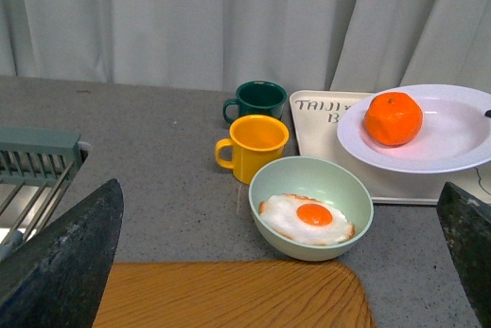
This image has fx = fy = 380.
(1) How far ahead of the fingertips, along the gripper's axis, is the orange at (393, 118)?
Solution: 14.3 inches.
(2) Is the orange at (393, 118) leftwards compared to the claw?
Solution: No.
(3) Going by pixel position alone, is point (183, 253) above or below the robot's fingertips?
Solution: Below.
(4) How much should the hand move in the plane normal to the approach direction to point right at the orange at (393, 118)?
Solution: Right 7.6 inches; down 7.1 inches.
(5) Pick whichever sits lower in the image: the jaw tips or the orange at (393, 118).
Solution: The jaw tips.
